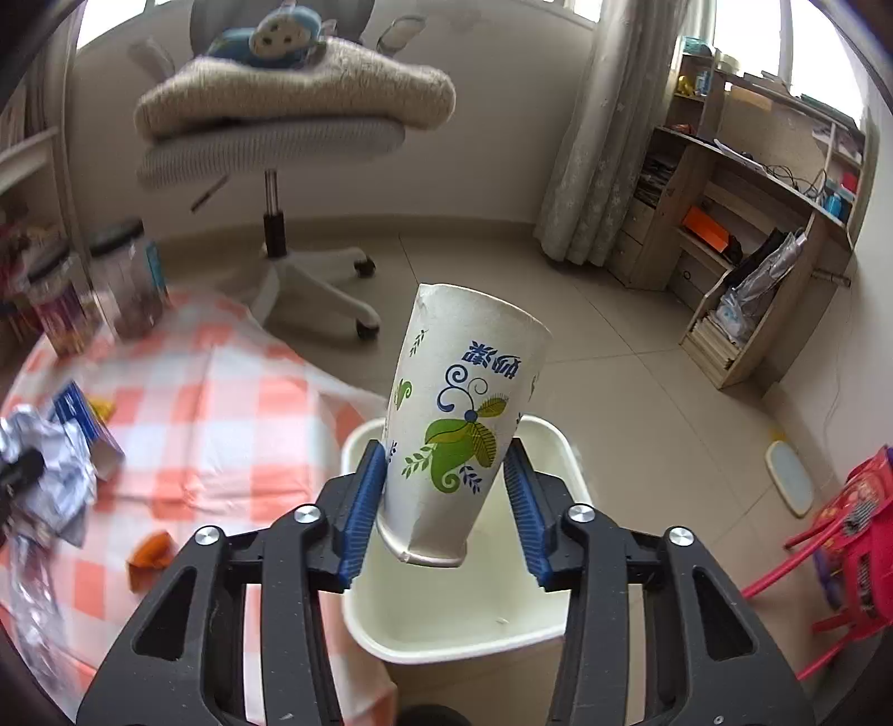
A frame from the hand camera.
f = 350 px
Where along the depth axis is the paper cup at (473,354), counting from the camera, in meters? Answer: Around 0.093m.
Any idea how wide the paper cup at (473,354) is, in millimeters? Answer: Around 38mm.
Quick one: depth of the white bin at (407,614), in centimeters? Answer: Around 31.5cm.
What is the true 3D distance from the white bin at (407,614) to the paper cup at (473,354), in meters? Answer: Around 0.365m.
